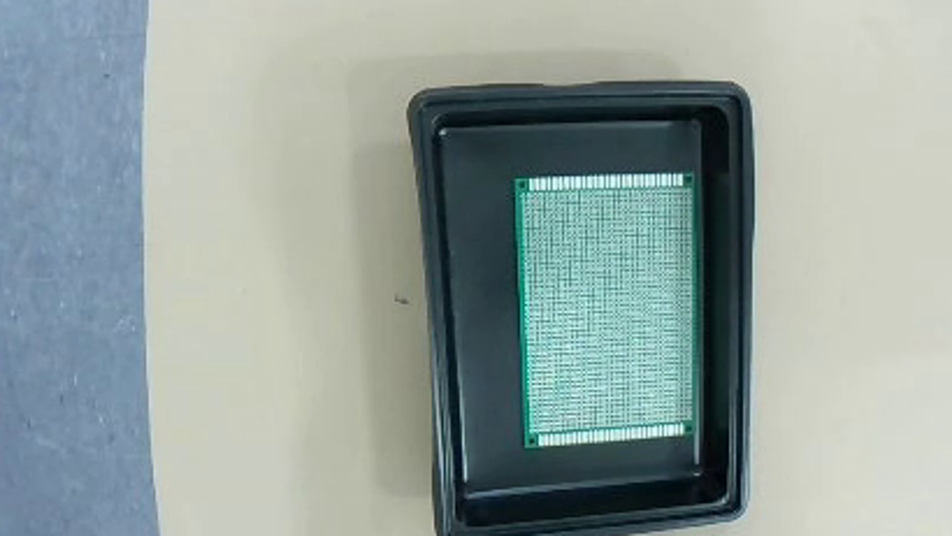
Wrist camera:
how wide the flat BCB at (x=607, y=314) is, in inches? 3.1 inches
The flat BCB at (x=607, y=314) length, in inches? 4.7 inches
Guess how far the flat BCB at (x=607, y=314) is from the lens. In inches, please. 14.2 inches
